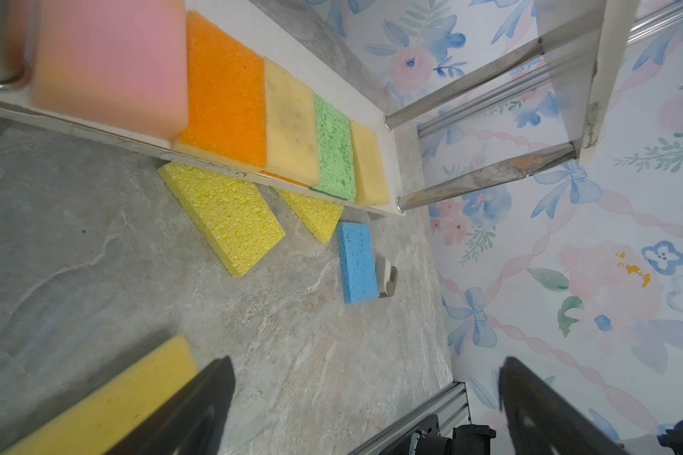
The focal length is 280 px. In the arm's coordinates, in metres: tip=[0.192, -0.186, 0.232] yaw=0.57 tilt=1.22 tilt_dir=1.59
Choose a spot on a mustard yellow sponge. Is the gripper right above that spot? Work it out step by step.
Mustard yellow sponge: at (104, 397)
Spot straight below the gripper: (136, 364)
Offset right in the image ≈ -0.013 m
Offset up in the image ≈ -0.018 m
Image right, in the arm's axes = (cos(yaw), sin(yaw)) = (cos(0.57), sin(0.57)) = (0.842, 0.540)
Image up, in the arm's axes = (-sin(yaw), cos(yaw)) = (-0.540, 0.842)
Move = offset right × image right + offset up × image up = -0.013 × (0.842, 0.540) + (-0.018) × (-0.540, 0.842) = (-0.001, -0.022) m
Goal = tip + move = (0.192, -0.186) + (-0.001, -0.022) = (0.191, -0.208) m
Distance to move = √((-0.001)² + (-0.022)²) = 0.022 m
Lined up (within 0.02 m)? 0.022 ≥ 0.02, so no
